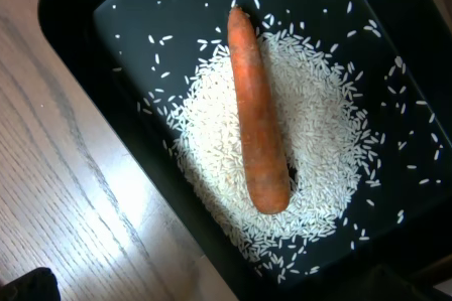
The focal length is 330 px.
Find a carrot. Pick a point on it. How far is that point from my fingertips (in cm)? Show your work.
Where the fingertips would meet: pixel (205, 284), depth ~ 9.5 cm
Carrot: pixel (263, 156), depth ~ 20.9 cm
Ahead = object depth - fingertip depth = 20.9 - 9.5 = 11.4 cm
Right of the fingertips ~ 3.6 cm
Down from the fingertips ~ -4.1 cm
Distance = sqrt(ahead**2 + right**2 + down**2) = sqrt(11.4**2 + 3.6**2 + (-4.1)**2) = 12.6 cm
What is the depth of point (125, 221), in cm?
25.7
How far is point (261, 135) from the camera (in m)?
0.209
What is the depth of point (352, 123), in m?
0.224
